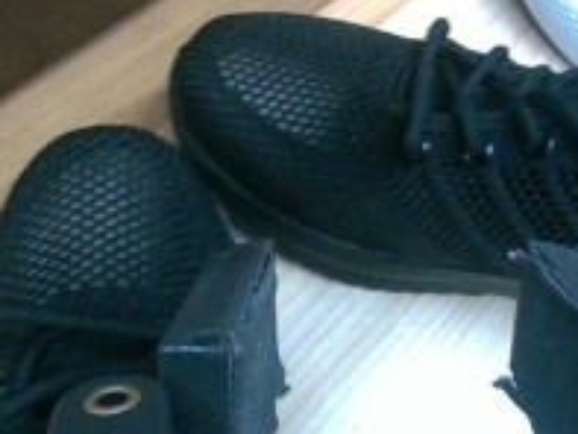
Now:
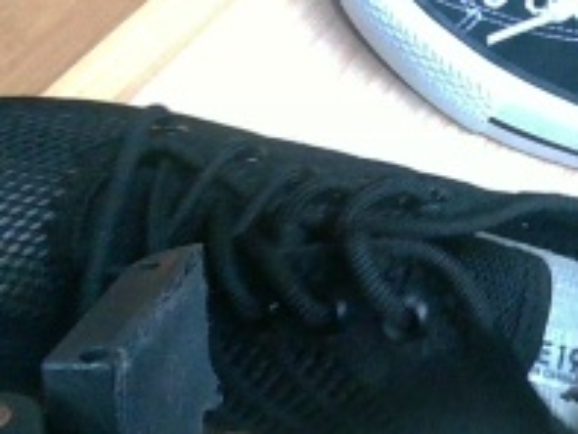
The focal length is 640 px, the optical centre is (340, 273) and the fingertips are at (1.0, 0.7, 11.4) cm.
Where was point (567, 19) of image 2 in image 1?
out of view
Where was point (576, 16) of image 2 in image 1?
out of view
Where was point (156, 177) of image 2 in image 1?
[444, 63]
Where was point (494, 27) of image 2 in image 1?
out of view
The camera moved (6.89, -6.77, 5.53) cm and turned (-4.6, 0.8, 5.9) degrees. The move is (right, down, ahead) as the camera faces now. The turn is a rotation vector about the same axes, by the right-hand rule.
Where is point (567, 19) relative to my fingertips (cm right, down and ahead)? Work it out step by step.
Match in image 1: out of view, so can't triangulate
Depth: about 21.7 cm
Right of the camera = (x - centre x) * depth / focal length = (567 - 340) * 21.7 / 640 = 7.7 cm
Down from the camera = (y - centre y) * depth / focal length = (19 - 273) * 21.7 / 640 = -8.6 cm
From the fingertips = (right, down, depth) - fingertips = (7.7, -8.6, 21.7) - (1.0, 0.7, 11.4) = (6.7, -9.3, 10.3) cm
Would the fingertips close on that exact spot? no
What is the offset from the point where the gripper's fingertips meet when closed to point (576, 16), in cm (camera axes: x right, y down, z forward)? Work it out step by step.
Match in image 1: out of view, so can't triangulate
Depth: about 21.6 cm
Right of the camera = (x - centre x) * depth / focal length = (576 - 340) * 21.6 / 640 = 8.0 cm
Down from the camera = (y - centre y) * depth / focal length = (16 - 273) * 21.6 / 640 = -8.7 cm
From the fingertips = (right, down, depth) - fingertips = (8.0, -8.7, 21.6) - (1.0, 0.7, 11.4) = (7.0, -9.4, 10.2) cm
Would the fingertips close on that exact spot? no
